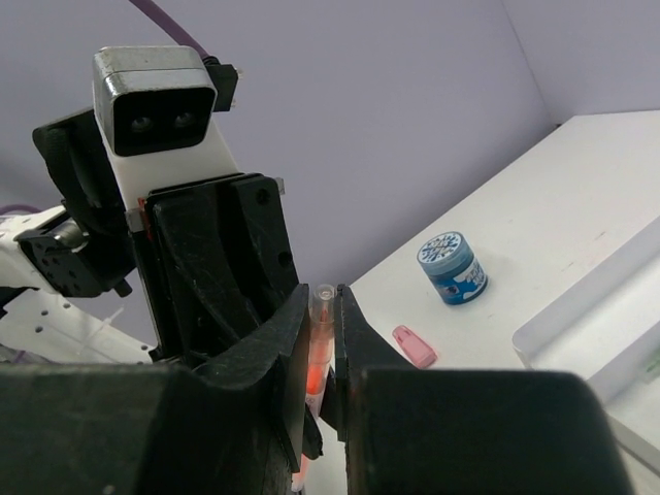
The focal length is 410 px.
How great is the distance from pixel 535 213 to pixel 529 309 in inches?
7.10

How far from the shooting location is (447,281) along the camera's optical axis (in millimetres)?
482

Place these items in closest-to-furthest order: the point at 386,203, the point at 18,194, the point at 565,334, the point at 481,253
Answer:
the point at 565,334 < the point at 481,253 < the point at 18,194 < the point at 386,203

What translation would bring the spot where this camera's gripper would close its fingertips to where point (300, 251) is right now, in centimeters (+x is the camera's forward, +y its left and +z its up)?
(59.6, 6.5, 0.7)

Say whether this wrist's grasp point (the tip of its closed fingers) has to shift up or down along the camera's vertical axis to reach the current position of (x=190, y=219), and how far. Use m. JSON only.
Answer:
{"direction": "up", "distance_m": 0.030}

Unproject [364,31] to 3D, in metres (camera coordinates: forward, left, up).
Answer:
(0.682, -0.043, 0.362)

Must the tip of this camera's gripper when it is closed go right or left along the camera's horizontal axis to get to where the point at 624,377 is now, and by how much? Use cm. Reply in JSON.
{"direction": "right", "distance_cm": 22.1}

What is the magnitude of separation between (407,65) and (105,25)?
48.0 centimetres

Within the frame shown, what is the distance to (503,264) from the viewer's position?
19.66 inches

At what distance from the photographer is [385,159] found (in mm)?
745

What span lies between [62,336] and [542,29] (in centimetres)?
83.0

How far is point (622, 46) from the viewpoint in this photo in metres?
0.58

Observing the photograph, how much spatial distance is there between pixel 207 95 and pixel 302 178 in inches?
21.39

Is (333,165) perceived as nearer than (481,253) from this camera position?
No

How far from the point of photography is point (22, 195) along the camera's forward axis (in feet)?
1.97

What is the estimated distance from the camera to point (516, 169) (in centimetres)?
67.4

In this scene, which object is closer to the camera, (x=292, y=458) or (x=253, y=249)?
(x=292, y=458)

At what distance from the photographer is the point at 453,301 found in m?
0.49

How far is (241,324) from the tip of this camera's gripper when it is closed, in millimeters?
43

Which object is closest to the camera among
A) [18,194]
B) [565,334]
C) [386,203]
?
[565,334]

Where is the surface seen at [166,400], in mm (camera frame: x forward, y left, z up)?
(37, 16, -14)

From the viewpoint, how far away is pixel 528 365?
0.36 m

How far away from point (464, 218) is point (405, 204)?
151mm

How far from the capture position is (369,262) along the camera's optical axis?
2.570 feet

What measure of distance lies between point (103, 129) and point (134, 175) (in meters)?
0.02

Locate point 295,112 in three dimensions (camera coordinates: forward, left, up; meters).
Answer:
(0.685, 0.074, 0.223)

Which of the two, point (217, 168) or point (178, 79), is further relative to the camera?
point (217, 168)
